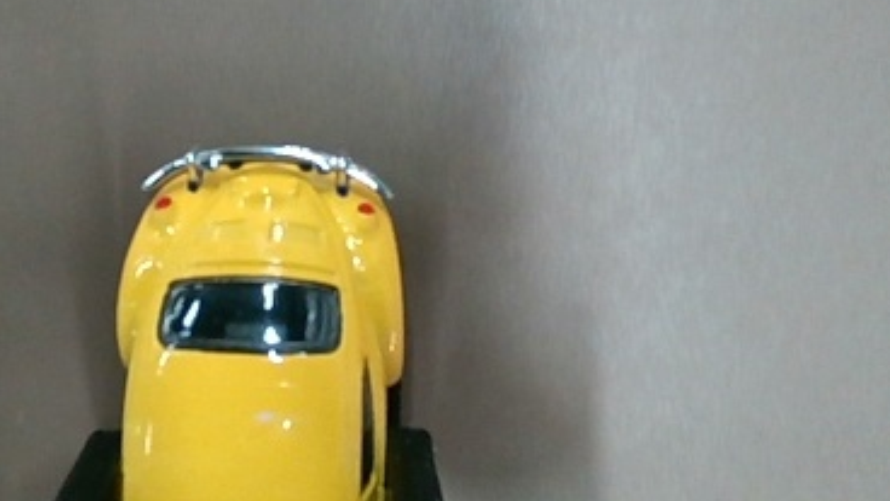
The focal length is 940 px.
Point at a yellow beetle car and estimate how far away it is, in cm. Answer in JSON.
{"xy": [262, 291], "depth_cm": 13.4}
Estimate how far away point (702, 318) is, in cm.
15.0
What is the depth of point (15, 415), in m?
0.159
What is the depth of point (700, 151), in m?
0.148
